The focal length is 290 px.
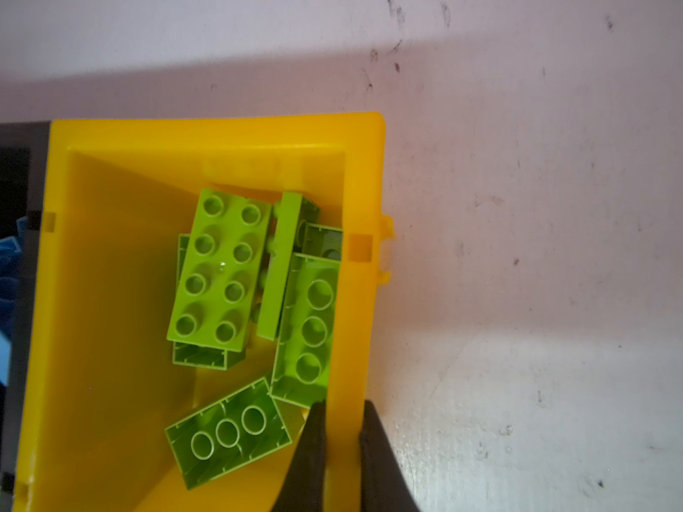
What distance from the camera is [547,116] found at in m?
0.135

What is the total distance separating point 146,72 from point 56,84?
0.268ft

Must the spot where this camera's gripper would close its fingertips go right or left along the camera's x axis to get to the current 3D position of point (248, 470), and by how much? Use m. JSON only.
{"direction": "left", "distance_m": 0.049}

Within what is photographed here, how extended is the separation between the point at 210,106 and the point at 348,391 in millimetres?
178

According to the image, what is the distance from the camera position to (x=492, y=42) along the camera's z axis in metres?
0.142

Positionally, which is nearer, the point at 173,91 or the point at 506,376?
the point at 506,376

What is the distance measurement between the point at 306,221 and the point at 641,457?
173 millimetres

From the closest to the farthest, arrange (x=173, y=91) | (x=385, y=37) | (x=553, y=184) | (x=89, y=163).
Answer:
(x=89, y=163), (x=553, y=184), (x=385, y=37), (x=173, y=91)

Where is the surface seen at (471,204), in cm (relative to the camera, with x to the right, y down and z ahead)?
(6.4, -2.4, 14.1)

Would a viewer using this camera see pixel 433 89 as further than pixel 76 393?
Yes

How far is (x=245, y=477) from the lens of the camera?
15.0cm

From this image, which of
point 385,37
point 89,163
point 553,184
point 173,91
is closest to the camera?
point 89,163

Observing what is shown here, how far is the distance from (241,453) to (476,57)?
216mm

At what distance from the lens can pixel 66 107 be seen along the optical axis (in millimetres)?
205

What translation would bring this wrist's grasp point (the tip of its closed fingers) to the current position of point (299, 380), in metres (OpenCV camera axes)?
(-0.017, -0.001, 0.026)

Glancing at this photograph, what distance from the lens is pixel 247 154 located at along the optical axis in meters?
0.098

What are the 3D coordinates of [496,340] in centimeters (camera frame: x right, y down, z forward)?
(7.4, 3.8, 13.7)

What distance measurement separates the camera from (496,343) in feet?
0.449

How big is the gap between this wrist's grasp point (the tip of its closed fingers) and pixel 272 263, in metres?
0.060

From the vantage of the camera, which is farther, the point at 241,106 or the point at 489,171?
the point at 241,106

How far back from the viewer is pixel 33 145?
0.121 m

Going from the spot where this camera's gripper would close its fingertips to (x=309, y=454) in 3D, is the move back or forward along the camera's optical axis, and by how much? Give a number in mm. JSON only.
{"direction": "back", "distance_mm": 25}

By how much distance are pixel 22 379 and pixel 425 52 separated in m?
0.229

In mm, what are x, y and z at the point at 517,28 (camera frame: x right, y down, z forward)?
(86, -105, 140)

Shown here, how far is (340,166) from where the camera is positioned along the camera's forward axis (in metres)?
0.096

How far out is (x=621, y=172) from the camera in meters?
0.128

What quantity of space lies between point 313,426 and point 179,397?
121mm
